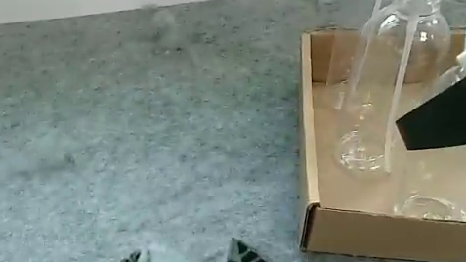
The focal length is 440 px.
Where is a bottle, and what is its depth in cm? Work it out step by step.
Pixel: (403, 43)
Endpoints: (358, 45), (435, 78)
Size in pixels = √((435 - 358)² + (78 - 45)²) = 84 px
True size ≈ 4.1 cm
Distance from the camera = focal length × true size / size in pixels = 440 × 4.1 / 84 = 21.5 cm
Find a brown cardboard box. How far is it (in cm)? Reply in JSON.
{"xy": [347, 219], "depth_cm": 21.3}
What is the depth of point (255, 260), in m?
0.12
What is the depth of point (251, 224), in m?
0.26
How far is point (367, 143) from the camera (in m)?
0.28
